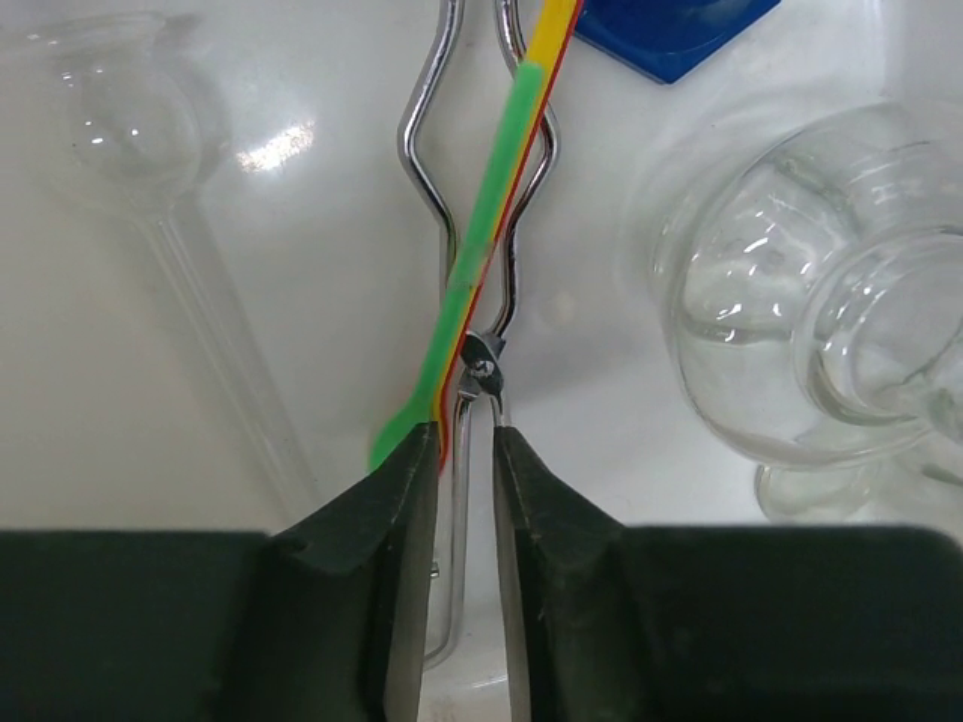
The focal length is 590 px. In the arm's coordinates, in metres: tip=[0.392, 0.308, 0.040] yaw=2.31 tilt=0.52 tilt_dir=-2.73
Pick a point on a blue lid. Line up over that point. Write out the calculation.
Blue lid: pixel (664, 38)
Going straight down, the gripper lands at: (456, 414)
Offset right in the picture ≈ 0.047 m
Offset up in the picture ≈ 0.092 m
Picture right, in the arm's axes = (cos(yaw), sin(yaw)) = (cos(2.31), sin(2.31)) = (-0.674, 0.739)
Picture up, in the arm's axes = (-sin(yaw), cos(yaw)) = (-0.739, -0.674)
Move = offset right × picture right + offset up × picture up = 0.047 × (-0.674, 0.739) + 0.092 × (-0.739, -0.674) = (-0.100, -0.027) m
New position = tip + move = (0.392, 0.308) + (-0.100, -0.027) = (0.292, 0.281) m
Distance to move = √((-0.100)² + (-0.027)²) = 0.104 m
Lined up already (within 0.02 m)? 0.104 ≥ 0.02, so no
